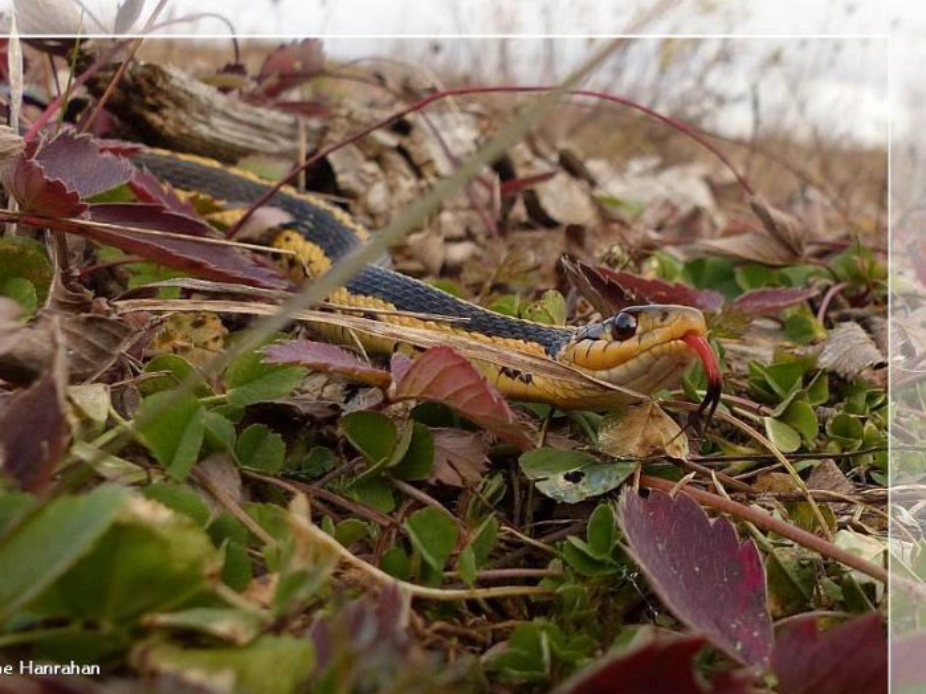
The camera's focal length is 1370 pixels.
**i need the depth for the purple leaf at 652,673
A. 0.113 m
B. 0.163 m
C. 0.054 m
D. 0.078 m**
B

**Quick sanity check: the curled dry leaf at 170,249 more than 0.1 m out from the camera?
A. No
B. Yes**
B

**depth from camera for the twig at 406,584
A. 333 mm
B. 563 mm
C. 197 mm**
C

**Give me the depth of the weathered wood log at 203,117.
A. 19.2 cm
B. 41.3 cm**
B

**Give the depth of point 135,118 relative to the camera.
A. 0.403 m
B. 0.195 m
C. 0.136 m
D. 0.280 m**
A

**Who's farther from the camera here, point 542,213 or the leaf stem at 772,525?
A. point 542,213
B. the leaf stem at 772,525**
A

